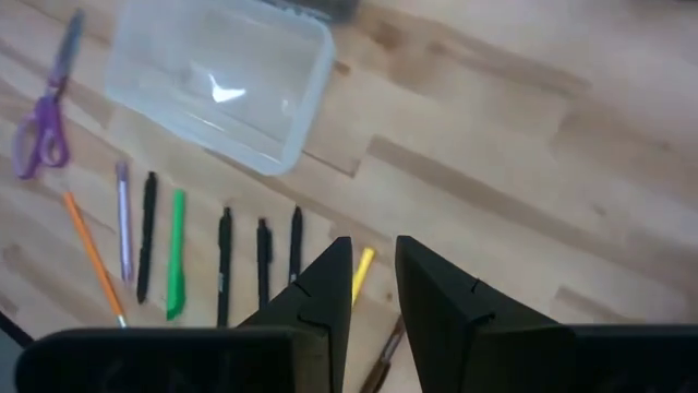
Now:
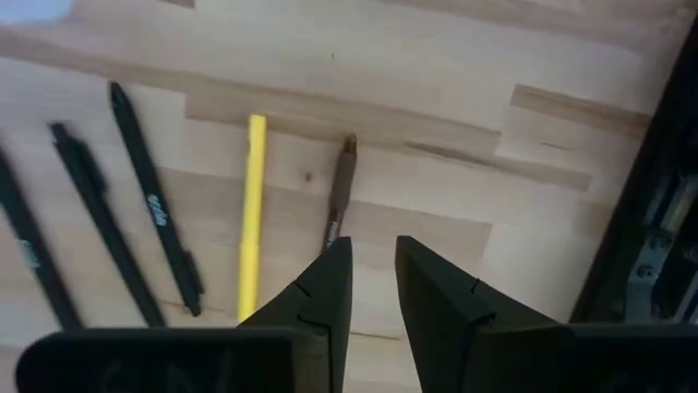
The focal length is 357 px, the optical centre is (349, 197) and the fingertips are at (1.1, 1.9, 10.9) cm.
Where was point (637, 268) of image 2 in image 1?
out of view
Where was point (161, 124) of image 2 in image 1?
[313, 236]
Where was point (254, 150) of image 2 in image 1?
[361, 267]
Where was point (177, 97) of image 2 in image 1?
[327, 223]
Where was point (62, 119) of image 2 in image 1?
[266, 216]
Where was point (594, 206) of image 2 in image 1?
out of view
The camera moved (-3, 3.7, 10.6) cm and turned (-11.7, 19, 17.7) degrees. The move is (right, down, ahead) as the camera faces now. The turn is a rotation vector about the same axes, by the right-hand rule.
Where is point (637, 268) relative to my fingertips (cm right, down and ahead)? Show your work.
Match in image 1: out of view, so can't triangulate
Depth ≈ 22.4 cm
Right of the camera ≈ 18.3 cm
Down from the camera ≈ 4.5 cm
From the fingertips = (right, down, depth) - fingertips = (18.3, 4.5, 22.4) - (1.1, 1.9, 10.9) = (17.2, 2.6, 11.5) cm
If I closed now, would that point be between the fingertips? no
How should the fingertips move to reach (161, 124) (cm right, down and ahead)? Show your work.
Match in image 1: (313, 236)
Lens distortion: small
Without the rotation = (313, 236) rotated by (11.7, -19, -17.7) degrees = (190, 193)
Parallax in y = 193 - 124 = 69 px
Pixels from centre = 193 - 197 = -4 px
Depth = (focal length × move down - pixels from centre × move ahead) / parallax = (357 × 3.7 - (-4) × 10.6) / 69 = (1320.9 - (-42.4)) / 69 = 1363.3 / 69 = 19.8 cm
Right of the camera = (x - centre x) × depth / focal length = (161 - 349) × 19.8 / 357 = -10.4 cm
Down from the camera = (y - centre y) × depth / focal length = (124 - 197) × 19.8 / 357 = -4.0 cm
From the fingertips = (right, down, depth) - fingertips = (-10.4, -4.0, 19.8) - (1.1, 1.9, 10.9) = (-11.5, -5.9, 8.9) cm
If I closed now, would that point be between the fingertips? no
